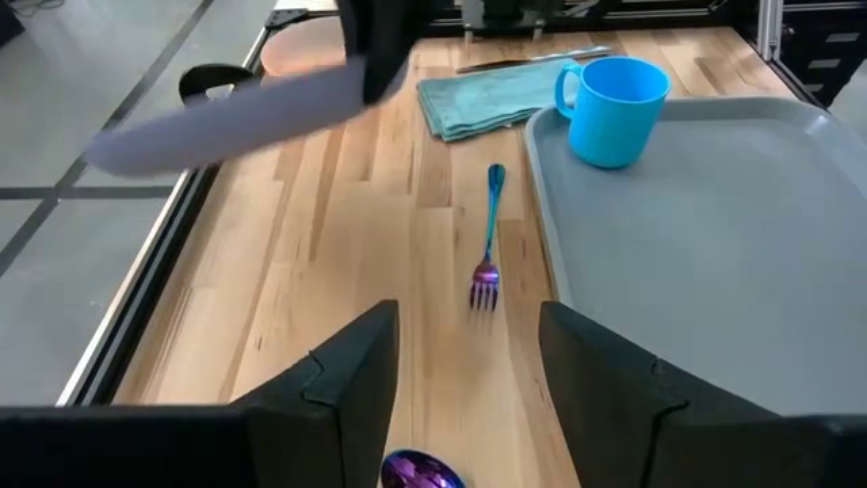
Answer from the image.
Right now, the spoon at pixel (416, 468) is 213 mm from the gripper tips.
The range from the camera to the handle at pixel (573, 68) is 476 mm.
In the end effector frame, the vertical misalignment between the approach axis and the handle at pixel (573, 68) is 77 mm up.
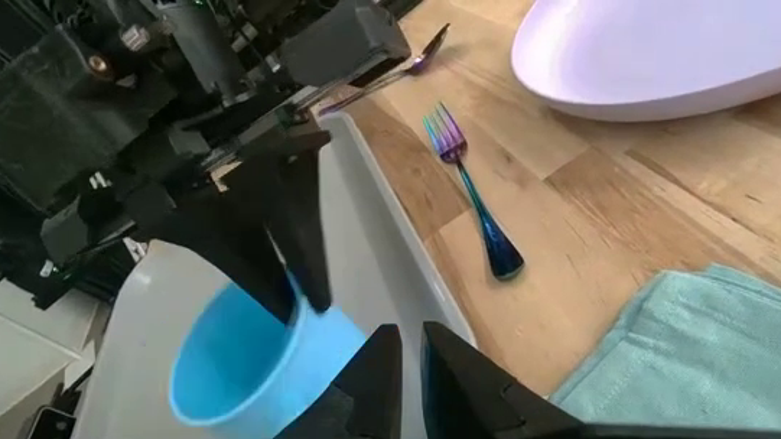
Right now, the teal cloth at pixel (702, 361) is 144 mm from the gripper tips.
